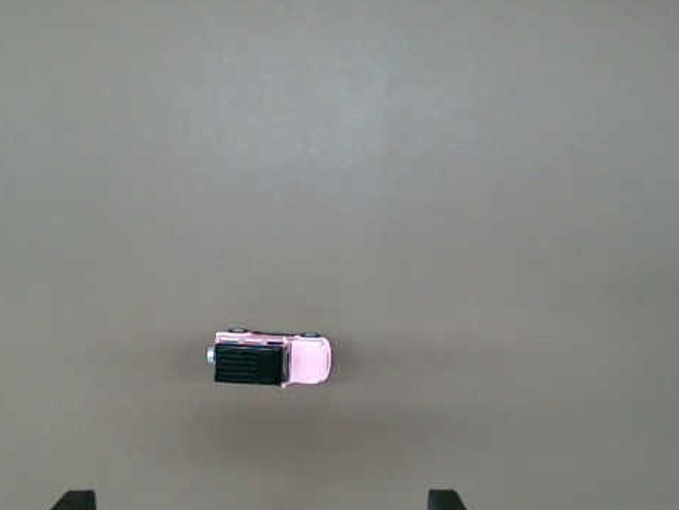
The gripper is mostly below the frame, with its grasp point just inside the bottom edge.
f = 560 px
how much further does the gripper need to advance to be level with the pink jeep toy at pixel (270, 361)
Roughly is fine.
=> 41 centimeters.
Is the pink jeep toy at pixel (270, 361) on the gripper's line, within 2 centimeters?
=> No.
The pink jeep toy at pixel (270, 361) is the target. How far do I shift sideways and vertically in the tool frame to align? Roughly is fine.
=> Left by 2 centimeters; down by 5 centimeters.
